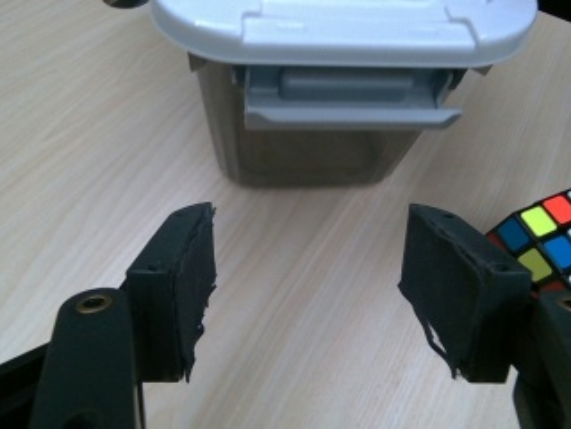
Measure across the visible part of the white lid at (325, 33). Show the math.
Physical size ≈ 14.7 cm
Endpoints: (163, 33), (525, 33)
Apparent size = 525 - 163 = 362 px
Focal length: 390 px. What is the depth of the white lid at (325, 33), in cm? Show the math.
Distance = focal length * physical size / apparent size = 390 * 14.7 / 362 = 15.8 cm
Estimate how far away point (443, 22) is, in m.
0.158
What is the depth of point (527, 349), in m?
0.068
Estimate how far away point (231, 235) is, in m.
0.250
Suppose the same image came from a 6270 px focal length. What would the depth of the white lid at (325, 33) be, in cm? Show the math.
Distance = focal length * physical size / apparent size = 6270 * 14.7 / 362 = 254.6 cm
